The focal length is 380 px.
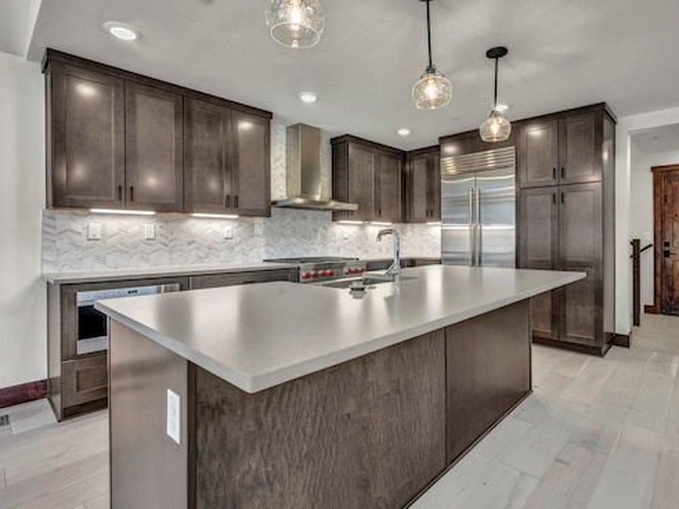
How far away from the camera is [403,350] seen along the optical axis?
5.17 ft

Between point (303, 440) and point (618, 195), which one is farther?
point (618, 195)

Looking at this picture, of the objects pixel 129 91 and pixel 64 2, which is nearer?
pixel 64 2

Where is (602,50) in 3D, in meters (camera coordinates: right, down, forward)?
(1.79, -1.39, 2.47)

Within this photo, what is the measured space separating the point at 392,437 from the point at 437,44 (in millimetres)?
2330

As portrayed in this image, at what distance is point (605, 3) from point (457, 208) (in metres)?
2.72

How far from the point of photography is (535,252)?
12.9 ft

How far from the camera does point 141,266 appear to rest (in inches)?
132

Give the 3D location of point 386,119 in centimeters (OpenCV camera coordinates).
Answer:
(52, -146, 409)

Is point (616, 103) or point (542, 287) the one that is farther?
point (616, 103)

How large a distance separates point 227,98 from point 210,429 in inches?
125

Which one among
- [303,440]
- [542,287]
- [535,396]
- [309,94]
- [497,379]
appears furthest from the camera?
[309,94]

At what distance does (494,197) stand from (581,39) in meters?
2.04

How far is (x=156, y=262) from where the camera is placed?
136 inches

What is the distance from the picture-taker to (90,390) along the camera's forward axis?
266cm

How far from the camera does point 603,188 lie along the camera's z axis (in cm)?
351

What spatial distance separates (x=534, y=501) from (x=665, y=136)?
486 centimetres

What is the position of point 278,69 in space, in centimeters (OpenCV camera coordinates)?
(-45, -139, 289)

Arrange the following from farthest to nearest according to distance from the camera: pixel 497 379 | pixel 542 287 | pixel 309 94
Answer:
pixel 309 94 → pixel 497 379 → pixel 542 287

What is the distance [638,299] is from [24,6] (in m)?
6.58

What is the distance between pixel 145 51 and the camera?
8.69 feet

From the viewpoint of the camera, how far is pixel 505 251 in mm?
4144

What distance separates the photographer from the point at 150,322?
116 centimetres
